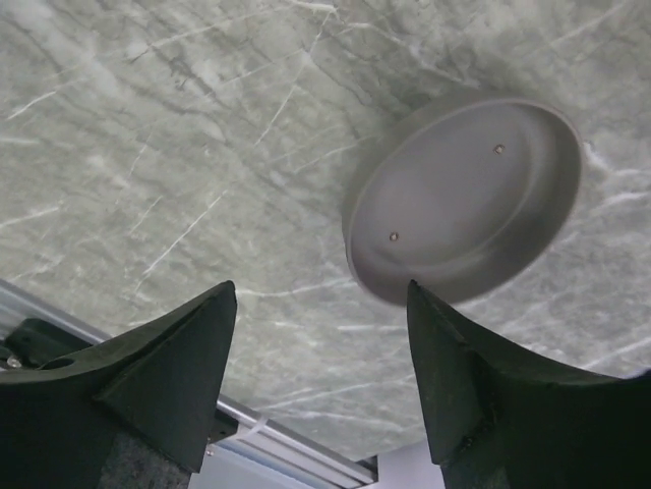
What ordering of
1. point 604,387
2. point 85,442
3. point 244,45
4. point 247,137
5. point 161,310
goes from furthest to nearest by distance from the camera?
point 161,310 → point 247,137 → point 244,45 → point 85,442 → point 604,387

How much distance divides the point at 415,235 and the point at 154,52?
0.497ft

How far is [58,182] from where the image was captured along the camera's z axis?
0.21m

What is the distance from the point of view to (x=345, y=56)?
0.542ft

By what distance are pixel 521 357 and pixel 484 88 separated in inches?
5.16

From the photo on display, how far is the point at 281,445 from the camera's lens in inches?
16.04

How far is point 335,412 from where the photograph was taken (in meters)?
0.36

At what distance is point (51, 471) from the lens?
58mm

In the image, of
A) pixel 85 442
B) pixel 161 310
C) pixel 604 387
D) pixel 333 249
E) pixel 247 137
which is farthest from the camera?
pixel 161 310

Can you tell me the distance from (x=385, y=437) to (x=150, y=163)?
1.094 ft

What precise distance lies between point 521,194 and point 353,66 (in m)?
0.11

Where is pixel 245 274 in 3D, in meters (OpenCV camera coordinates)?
(-0.054, 0.020, 0.249)

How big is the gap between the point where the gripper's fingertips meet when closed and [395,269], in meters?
0.08

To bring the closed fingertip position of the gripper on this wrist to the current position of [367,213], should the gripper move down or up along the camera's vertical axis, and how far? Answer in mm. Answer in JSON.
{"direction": "up", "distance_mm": 33}

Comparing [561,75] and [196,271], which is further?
[196,271]

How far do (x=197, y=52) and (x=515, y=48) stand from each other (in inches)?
5.13

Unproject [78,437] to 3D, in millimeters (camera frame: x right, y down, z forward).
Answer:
(-39, 30, 60)

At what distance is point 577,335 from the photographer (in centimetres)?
28.1

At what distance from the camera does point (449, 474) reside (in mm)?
92

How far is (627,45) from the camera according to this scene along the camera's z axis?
0.523 feet

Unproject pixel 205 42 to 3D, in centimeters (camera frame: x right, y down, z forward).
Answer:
(-5.2, -8.2, 16.3)

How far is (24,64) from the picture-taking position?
17.0cm

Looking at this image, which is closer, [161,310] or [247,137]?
[247,137]

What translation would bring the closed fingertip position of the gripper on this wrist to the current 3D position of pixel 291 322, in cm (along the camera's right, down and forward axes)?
(-2.4, 3.7, 13.0)

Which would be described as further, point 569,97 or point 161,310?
point 161,310

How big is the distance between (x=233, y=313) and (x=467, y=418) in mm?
92

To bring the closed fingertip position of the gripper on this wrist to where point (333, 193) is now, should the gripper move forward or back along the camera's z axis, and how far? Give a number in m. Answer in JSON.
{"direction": "forward", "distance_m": 0.060}
